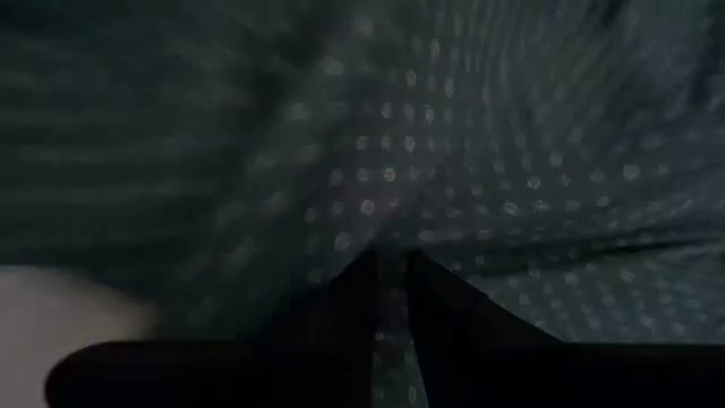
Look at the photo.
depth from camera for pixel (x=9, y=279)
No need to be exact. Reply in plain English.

Maybe 10cm.

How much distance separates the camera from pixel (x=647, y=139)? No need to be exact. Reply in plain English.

Depth: 14cm.

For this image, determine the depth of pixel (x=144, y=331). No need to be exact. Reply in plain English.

It's roughly 11cm from the lens.

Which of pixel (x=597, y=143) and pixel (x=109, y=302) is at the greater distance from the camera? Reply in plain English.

The more distant is pixel (x=597, y=143).

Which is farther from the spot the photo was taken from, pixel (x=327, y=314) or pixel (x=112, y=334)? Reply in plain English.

I think pixel (x=112, y=334).

